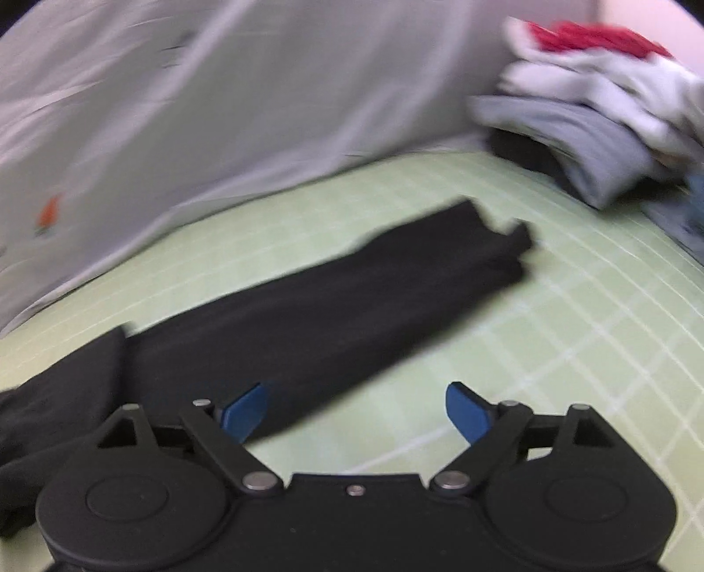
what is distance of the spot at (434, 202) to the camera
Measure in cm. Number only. 33.0
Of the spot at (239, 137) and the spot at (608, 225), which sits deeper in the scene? spot at (239, 137)
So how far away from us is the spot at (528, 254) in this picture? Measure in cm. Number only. 24.4
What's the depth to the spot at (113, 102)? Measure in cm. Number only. 25.4
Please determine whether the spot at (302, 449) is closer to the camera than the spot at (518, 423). No
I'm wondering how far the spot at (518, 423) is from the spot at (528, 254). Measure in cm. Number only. 20.9
